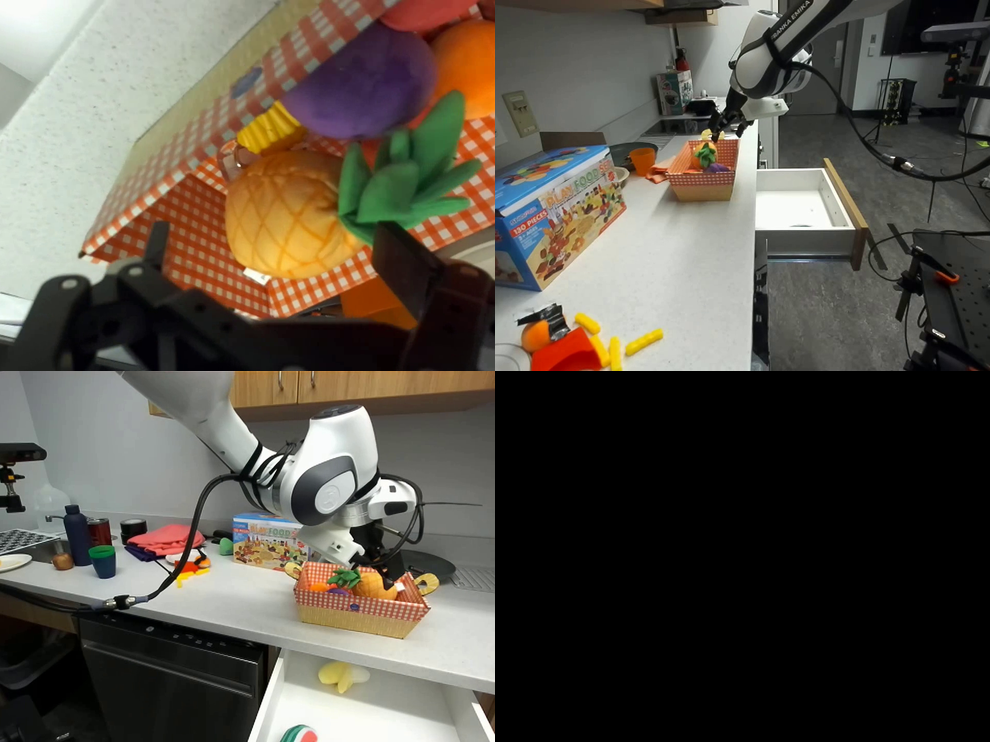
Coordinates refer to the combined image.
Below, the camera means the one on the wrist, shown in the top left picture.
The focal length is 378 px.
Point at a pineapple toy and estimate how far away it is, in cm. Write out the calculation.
Pixel: (289, 221)
Endpoints: (227, 238), (452, 160)
Size in the image = √((452 − 227)² + (238 − 160)²) = 238 px
True size ≈ 13.3 cm
Distance = focal length × true size / size in the image = 378 × 13.3 / 238 = 21.1 cm
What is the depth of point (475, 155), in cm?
24.4
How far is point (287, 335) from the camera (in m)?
0.091
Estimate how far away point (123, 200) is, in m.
0.211
